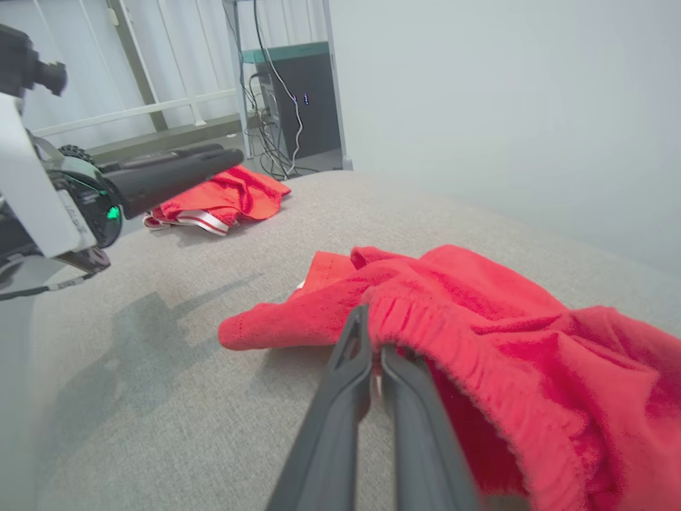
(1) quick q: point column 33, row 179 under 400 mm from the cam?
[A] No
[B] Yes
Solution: B
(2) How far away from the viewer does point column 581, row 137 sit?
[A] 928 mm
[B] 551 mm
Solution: B
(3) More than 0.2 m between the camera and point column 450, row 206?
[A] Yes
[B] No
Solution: A
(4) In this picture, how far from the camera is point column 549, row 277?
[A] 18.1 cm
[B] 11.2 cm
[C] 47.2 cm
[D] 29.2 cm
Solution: D
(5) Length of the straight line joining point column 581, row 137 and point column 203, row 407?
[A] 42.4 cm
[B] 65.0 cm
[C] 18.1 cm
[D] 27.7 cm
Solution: B
